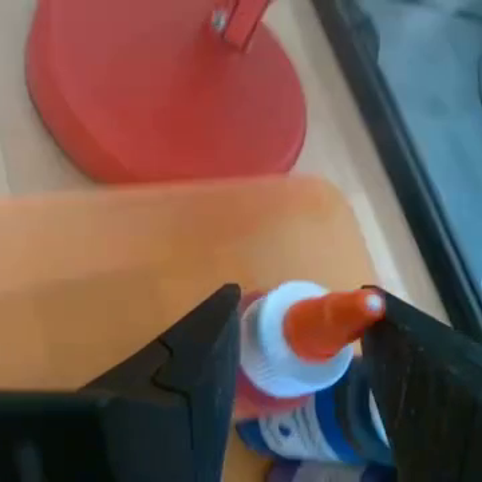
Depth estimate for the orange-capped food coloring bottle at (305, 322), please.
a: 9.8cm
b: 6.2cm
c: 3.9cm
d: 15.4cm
a
